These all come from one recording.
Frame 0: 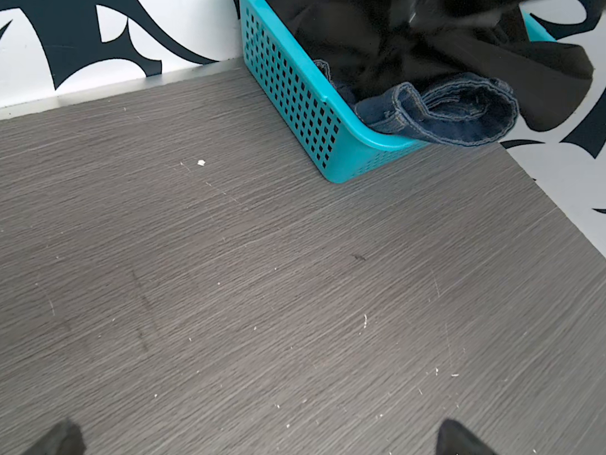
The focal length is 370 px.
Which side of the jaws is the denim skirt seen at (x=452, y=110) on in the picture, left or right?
Right.
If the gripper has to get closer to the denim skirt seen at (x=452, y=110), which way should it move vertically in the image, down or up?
Up.
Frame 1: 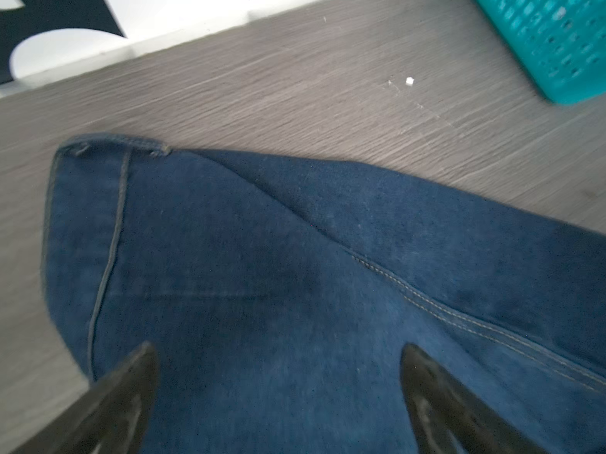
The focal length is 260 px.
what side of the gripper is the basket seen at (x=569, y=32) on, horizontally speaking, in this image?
Right.
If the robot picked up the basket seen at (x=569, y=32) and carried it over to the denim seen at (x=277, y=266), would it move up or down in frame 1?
Down.
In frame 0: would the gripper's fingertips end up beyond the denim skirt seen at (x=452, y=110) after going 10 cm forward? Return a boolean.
False
